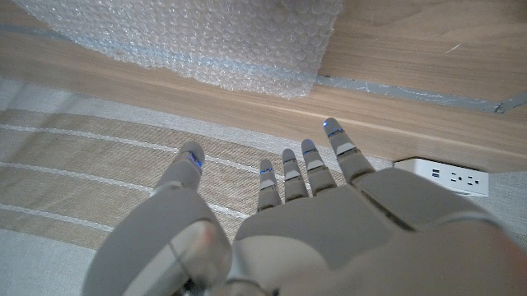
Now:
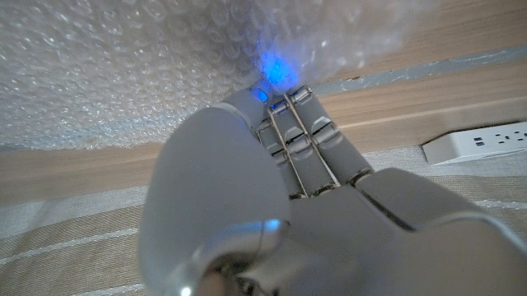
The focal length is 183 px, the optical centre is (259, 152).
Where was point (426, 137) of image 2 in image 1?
[399, 156]
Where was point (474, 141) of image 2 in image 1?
[432, 171]
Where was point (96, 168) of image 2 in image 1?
[122, 79]
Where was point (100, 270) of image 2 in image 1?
[106, 163]
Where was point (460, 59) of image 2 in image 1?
[406, 90]
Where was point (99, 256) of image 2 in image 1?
[107, 153]
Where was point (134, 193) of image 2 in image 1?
[145, 114]
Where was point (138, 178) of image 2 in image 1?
[152, 100]
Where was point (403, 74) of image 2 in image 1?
[363, 86]
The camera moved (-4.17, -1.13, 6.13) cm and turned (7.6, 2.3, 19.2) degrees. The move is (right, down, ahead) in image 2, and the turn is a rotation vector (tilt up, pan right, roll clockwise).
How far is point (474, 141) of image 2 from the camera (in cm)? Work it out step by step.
Same point in image 1: (432, 171)
Lens distortion: small
Without the rotation = (432, 171) rotated by (-7.6, -2.3, -19.2) degrees = (420, 139)
Shift in x = 420 − 474 = -54 px
Pixels from centre = 420 − 259 = 161 px
Depth = (focal length × move right − pixels from centre × move ahead) ÷ shift = (183 × (-4.17) − 161 × 6.13) ÷ (-54) = (-763.11 − 986.93) ÷ (-54) = -1750.04 ÷ (-54) = 32.4 cm
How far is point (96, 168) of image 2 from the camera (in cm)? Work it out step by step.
Same point in image 1: (122, 79)
Lens distortion: small, but non-square pixels can throw off triangulation
Estimated depth ≈ 30.3 cm
